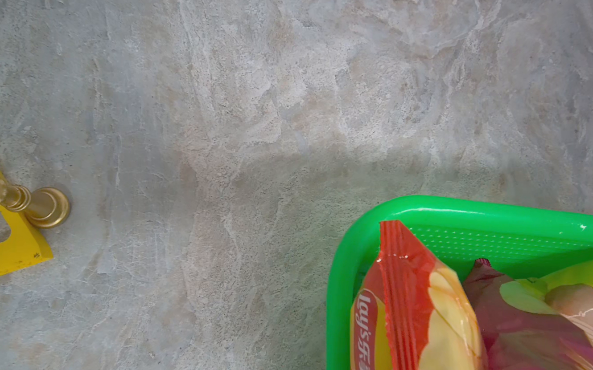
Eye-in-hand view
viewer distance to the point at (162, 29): 29.2 cm
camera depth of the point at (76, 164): 25.0 cm
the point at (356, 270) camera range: 18.8 cm
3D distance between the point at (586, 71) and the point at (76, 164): 59.6 cm
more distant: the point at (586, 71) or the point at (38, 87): the point at (586, 71)
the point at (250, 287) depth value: 25.7 cm
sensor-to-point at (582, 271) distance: 23.1 cm
